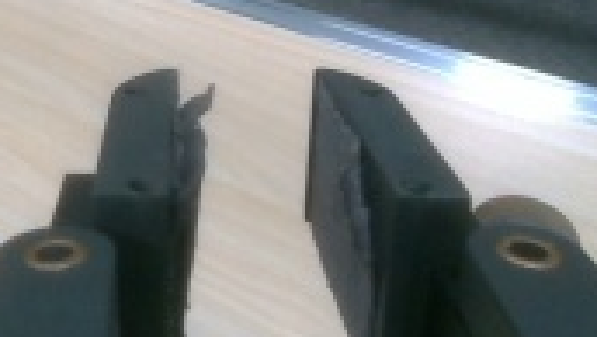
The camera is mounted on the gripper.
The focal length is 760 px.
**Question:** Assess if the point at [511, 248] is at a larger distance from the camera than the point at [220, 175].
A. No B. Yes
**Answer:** A

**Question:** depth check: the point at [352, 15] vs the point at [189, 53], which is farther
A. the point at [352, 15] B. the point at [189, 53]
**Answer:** A

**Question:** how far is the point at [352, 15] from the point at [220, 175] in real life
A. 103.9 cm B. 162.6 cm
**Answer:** A

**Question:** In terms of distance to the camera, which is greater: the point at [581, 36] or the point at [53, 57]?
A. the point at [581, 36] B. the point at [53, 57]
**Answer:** A

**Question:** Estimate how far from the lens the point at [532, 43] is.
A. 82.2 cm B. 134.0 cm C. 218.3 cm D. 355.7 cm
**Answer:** B

